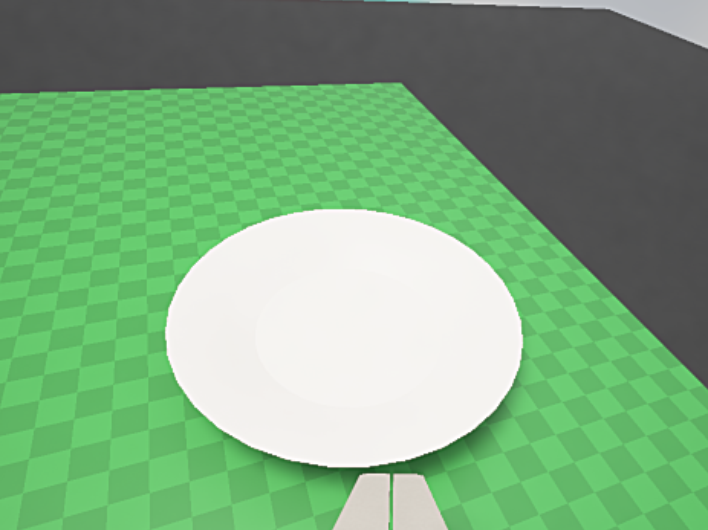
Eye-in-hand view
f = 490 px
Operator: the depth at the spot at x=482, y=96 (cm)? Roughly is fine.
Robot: 274 cm
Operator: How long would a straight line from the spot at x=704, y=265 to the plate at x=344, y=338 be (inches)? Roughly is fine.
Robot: 74 in
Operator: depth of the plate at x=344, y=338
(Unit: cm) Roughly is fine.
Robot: 23 cm
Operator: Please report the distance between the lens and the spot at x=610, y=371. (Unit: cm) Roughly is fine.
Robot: 23 cm
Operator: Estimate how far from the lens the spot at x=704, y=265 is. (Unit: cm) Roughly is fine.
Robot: 163 cm
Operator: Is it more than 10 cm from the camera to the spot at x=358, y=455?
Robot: Yes
